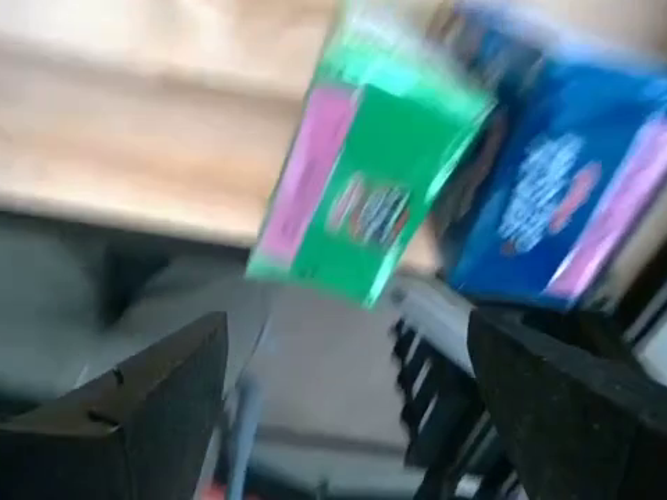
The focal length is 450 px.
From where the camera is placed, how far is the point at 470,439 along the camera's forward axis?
0.36m

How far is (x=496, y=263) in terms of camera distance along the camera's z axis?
0.14 meters

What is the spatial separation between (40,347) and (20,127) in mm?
535

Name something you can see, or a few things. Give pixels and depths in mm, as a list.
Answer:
- green box [364, 175]: 120 mm
- blue box [566, 181]: 119 mm

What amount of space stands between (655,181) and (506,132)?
4.2 centimetres

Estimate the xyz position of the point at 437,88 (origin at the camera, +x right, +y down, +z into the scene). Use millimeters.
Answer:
(24, -38, 108)

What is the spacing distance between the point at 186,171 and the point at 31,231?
0.12 m

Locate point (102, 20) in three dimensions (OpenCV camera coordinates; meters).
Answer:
(-0.110, -0.109, 0.207)

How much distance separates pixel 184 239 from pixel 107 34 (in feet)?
0.39

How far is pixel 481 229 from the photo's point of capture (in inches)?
5.09

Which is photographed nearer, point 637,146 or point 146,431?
point 146,431

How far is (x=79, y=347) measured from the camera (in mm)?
647

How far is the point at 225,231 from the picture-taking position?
0.28 metres

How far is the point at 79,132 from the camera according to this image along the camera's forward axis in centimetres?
23.9

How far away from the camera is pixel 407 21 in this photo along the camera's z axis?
0.21 metres

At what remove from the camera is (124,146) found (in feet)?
0.80

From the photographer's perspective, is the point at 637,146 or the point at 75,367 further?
the point at 75,367

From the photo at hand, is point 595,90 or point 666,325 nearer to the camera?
point 595,90
